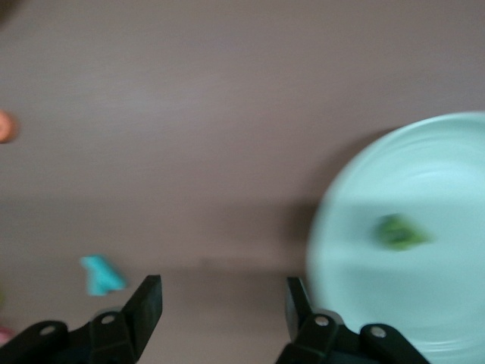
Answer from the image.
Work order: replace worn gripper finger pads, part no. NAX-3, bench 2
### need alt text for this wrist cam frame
Blurry view past two black gripper fingers of a pale round plate holding a small green item, with a few small colorful objects on the surface to the left.

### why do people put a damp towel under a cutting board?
It keeps the board from sliding around while you chop.

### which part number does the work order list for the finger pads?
The work order lists part number NAX-3.

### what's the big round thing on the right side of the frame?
A pale mint-green plate

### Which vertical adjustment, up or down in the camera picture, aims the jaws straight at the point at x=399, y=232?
Up.

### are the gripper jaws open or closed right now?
Open

